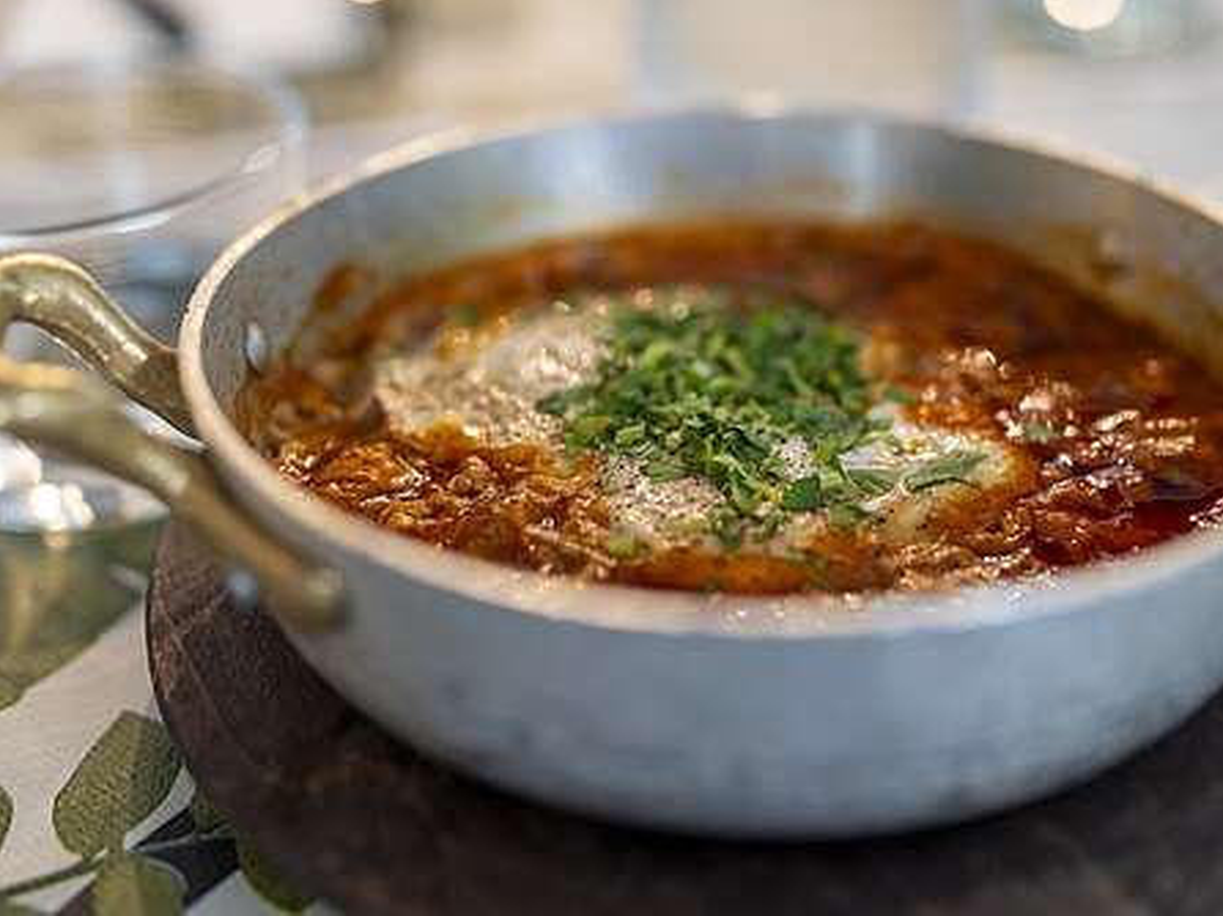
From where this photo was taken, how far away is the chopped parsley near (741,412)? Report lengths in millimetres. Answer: 389 millimetres
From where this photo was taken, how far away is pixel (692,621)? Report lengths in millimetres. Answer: 298 millimetres
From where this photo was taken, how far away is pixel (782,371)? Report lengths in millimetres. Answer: 409 millimetres
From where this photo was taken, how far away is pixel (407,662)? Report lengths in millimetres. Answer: 313 millimetres
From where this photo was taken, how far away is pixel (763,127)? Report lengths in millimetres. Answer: 470 millimetres
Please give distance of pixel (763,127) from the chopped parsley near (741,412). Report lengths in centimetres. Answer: 9.9 centimetres
